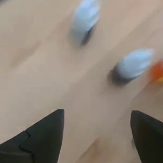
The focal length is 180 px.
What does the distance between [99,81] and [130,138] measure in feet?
0.19

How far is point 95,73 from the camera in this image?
0.525ft

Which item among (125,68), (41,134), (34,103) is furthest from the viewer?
(34,103)

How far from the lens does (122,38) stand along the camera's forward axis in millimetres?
173

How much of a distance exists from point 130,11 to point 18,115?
0.487ft

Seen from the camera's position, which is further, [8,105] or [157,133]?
[8,105]

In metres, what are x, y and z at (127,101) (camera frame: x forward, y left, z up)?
(0.157, -0.042, -0.018)

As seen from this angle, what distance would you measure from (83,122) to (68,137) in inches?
0.69

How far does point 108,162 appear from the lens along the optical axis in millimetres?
142

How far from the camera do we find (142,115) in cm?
9.3

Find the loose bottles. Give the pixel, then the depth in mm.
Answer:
[131, 66], 121 mm

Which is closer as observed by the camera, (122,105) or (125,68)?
(125,68)

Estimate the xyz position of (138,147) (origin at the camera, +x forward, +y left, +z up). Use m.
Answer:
(0.092, -0.031, -0.035)

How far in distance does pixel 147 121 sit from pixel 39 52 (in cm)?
11.1

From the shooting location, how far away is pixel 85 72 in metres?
0.16

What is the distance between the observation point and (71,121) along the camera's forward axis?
0.15 metres

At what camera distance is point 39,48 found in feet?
0.52

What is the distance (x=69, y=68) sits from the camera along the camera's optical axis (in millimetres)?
158
